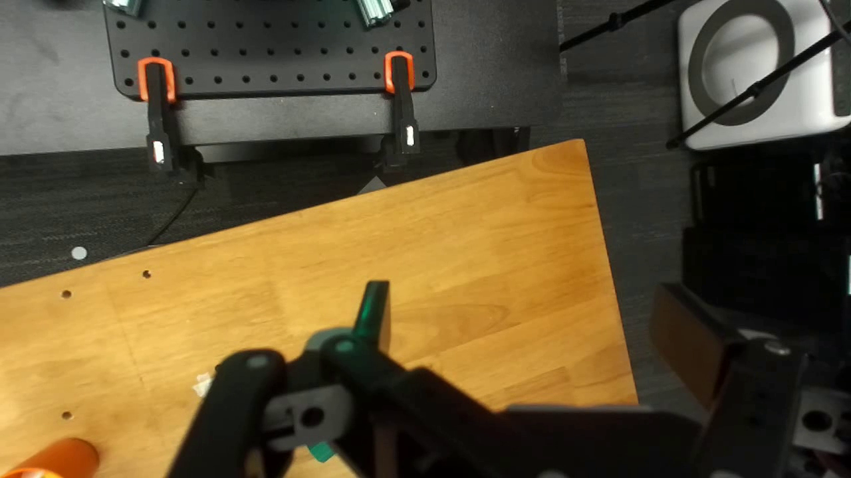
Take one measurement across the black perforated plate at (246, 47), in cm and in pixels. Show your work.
True size ~ 30.2 cm
Edge pixels: (110, 50), (432, 45)
Size in the image = sqrt((432 - 110)**2 + (50 - 45)**2) = 322 px
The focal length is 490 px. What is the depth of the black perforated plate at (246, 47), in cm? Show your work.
Depth = focal length * true size / size in the image = 490 * 30.2 / 322 = 46.0 cm
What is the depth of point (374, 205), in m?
0.584
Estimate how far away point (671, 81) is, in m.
1.543
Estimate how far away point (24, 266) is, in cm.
113.0
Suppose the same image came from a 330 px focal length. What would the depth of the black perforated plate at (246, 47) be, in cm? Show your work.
Depth = focal length * true size / size in the image = 330 * 30.2 / 322 = 31.0 cm
